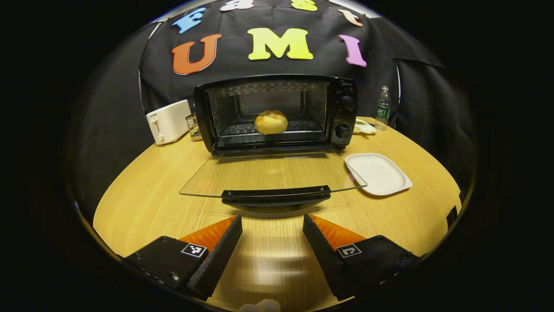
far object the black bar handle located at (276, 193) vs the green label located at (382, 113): green label
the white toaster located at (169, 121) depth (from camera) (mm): 351
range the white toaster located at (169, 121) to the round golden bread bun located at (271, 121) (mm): 374
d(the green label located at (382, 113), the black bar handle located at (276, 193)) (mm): 519
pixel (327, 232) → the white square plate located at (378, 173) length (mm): 210
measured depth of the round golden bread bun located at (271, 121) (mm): 252
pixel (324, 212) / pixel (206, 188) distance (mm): 204
